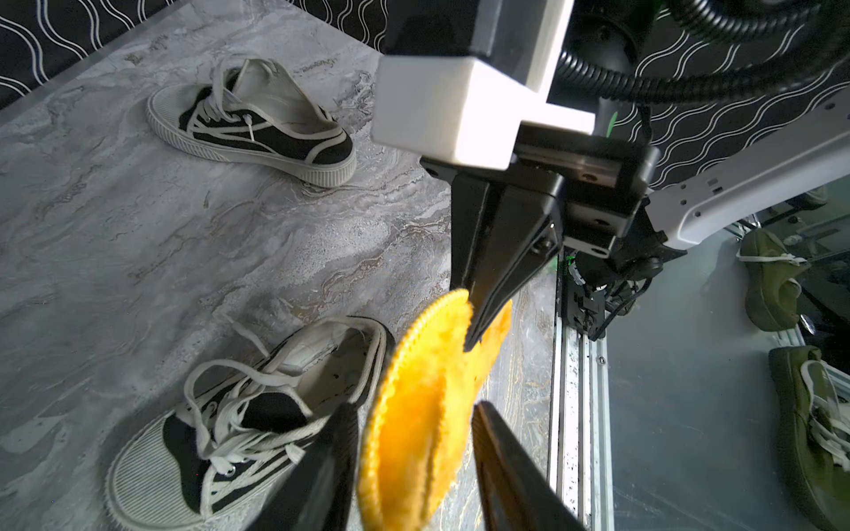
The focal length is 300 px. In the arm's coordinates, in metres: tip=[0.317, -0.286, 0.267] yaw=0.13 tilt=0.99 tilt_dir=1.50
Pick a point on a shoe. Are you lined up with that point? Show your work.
Shoe: at (246, 118)
Where the gripper would land, going straight down: (418, 419)
Gap right in the image ≈ -0.141 m
Gap up in the image ≈ 0.262 m
Image right, in the arm's axes = (cos(yaw), sin(yaw)) = (cos(0.13), sin(0.13)) = (0.992, 0.130)
Image up, in the arm's axes = (-sin(yaw), cos(yaw)) = (-0.130, 0.992)
Move = gap right × image right + gap up × image up = -0.141 × (0.992, 0.130) + 0.262 × (-0.130, 0.992) = (-0.174, 0.242) m
Target = tip + move = (0.317, -0.286) + (-0.174, 0.242) = (0.143, -0.044) m
Distance to move = √((-0.174)² + 0.242²) = 0.298 m
Lined up (within 0.02 m)? 0.298 ≥ 0.02, so no
